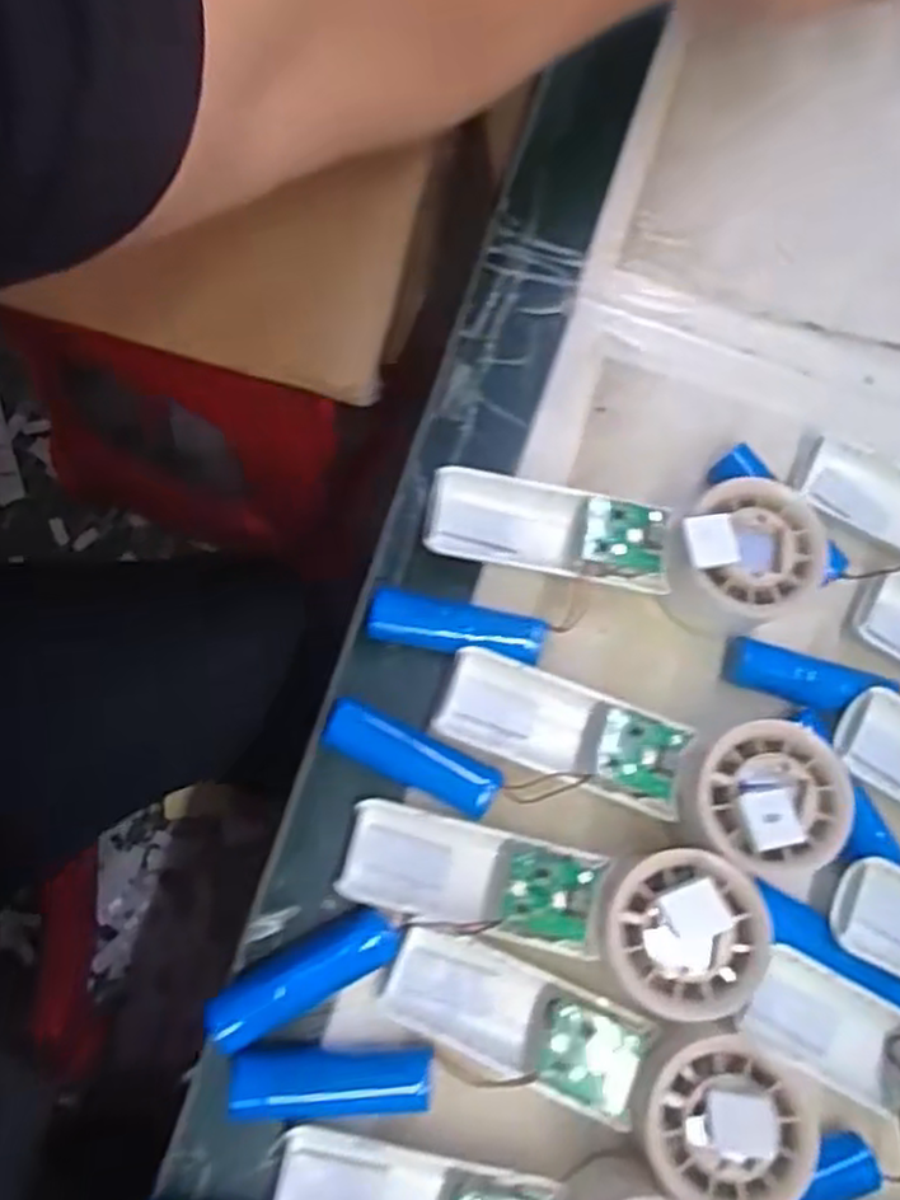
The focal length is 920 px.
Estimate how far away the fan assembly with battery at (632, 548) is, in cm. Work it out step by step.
Edges: (420, 539), (831, 554)
Real size ≈ 17.5 cm
Size in pixels = √((831 - 420)² + (554 - 539)²) = 411 px
Depth = focal length · real size / size in pixels = 920 · 17.5 / 411 = 39.2 cm
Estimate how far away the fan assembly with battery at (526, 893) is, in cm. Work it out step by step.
Edges: (355, 809), (769, 962)
Real size ≈ 16.4 cm
Size in pixels = √((769 - 355)² + (962 - 809)²) = 441 px
Depth = focal length · real size / size in pixels = 920 · 16.4 / 441 = 34.2 cm
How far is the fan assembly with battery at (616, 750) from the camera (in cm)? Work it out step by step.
Edges: (456, 660), (853, 827)
Real size ≈ 16.9 cm
Size in pixels = √((853 - 456)² + (827 - 660)²) = 431 px
Depth = focal length · real size / size in pixels = 920 · 16.9 / 431 = 36.1 cm
